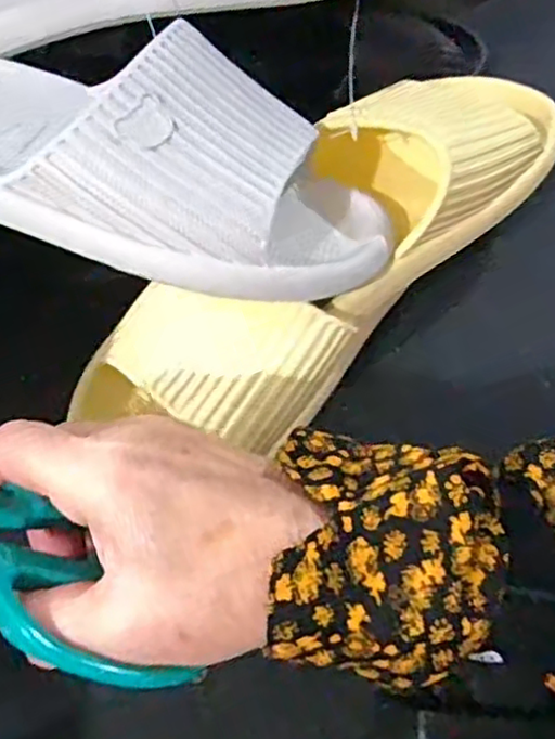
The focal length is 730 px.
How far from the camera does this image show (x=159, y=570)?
0.220 m

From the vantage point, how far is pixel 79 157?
27.9 centimetres

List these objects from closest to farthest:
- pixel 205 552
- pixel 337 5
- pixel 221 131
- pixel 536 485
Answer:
pixel 205 552 → pixel 536 485 → pixel 221 131 → pixel 337 5

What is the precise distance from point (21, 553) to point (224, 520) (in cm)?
7.1

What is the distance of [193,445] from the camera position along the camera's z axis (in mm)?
243

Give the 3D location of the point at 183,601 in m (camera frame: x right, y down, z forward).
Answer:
(-0.028, 0.066, 0.221)

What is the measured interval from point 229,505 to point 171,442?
0.093 feet

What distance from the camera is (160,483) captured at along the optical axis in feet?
0.734

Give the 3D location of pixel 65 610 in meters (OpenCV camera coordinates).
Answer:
(-0.064, 0.071, 0.227)

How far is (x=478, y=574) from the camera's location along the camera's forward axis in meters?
0.233

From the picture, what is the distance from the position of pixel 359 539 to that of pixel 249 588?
0.035 m

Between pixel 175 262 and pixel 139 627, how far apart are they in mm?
136

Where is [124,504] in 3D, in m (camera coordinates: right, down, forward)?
(-0.045, 0.039, 0.220)

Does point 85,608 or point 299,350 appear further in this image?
point 299,350

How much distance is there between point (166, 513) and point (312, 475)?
51 mm

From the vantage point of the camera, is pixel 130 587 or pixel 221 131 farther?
pixel 221 131

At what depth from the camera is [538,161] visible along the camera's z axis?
14.67 inches

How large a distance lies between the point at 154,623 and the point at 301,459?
0.069m

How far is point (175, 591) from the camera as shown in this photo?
22.0cm

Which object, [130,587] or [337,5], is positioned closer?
[130,587]

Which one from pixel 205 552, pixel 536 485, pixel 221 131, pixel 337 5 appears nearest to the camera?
pixel 205 552

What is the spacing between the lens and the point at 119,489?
0.220 metres

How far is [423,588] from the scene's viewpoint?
22.1 centimetres
